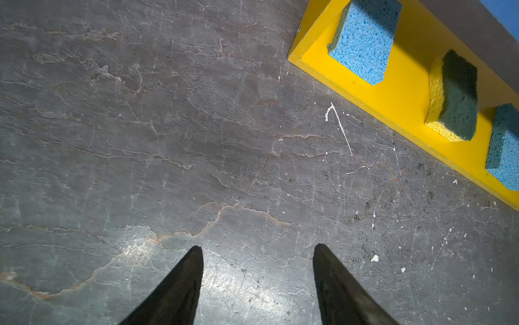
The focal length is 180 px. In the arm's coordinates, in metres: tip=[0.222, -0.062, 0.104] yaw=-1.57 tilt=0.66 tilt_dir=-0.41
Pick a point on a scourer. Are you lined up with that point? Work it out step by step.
Scourer: pixel (451, 119)
Spot straight below the gripper: (229, 221)
Offset right in the image ≈ 0.297 m
Offset up in the image ≈ 0.115 m
Image right, in the arm's axes = (cos(yaw), sin(yaw)) = (cos(-1.57), sin(-1.57)) = (0.001, -1.000)
Image up, in the arm's axes = (-sin(yaw), cos(yaw)) = (1.000, 0.001)
Move = offset right · image right + offset up · image up = 0.297 · (0.001, -1.000) + 0.115 · (1.000, 0.001) = (0.115, -0.297) m
Target = tip + move = (0.222, -0.062) + (0.115, -0.297) = (0.337, -0.359) m
Distance to move = √(0.115² + (-0.297)²) = 0.318 m
Lined up (within 0.02 m)? 0.318 ≥ 0.02, so no
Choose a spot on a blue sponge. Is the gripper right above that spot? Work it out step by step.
Blue sponge: pixel (365, 34)
Spot straight below the gripper: (229, 221)
Offset right in the image ≈ 0.160 m
Offset up in the image ≈ 0.206 m
Image right, in the arm's axes = (cos(yaw), sin(yaw)) = (cos(-1.57), sin(-1.57)) = (0.001, -1.000)
Image up, in the arm's axes = (-sin(yaw), cos(yaw)) = (1.000, 0.001)
Move = offset right · image right + offset up · image up = 0.160 · (0.001, -1.000) + 0.206 · (1.000, 0.001) = (0.206, -0.160) m
Target = tip + move = (0.222, -0.062) + (0.206, -0.160) = (0.428, -0.222) m
Distance to move = √(0.206² + (-0.160)²) = 0.261 m
Lined up (within 0.02 m)? 0.261 ≥ 0.02, so no
